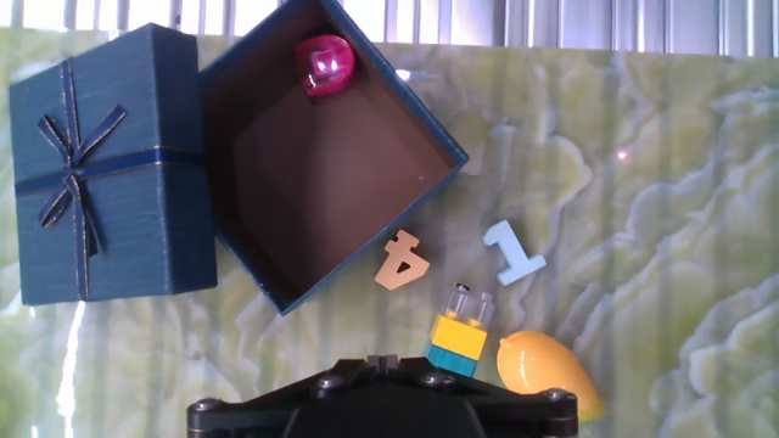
**Would a gripper moving from the pink toy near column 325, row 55 to the yellow block near column 455, row 336 need to go rightward in the frame?**
yes

**Which horizontal direction in the camera image points from the pink toy toward the yellow block near column 455, row 336: left or right?**
right

**When grasped by the same hand, would the pink toy stick out less far from the fingers than the gift box near column 115, row 220?**
yes

**Cropping in from just one edge, from which edge, bottom or top, would the yellow block near column 455, row 336 survive longer than the pink toy?**
top

**If only a small saucer is free to put one down on, which would fit on it more easily, the pink toy or the gift box near column 115, row 220?**
the pink toy

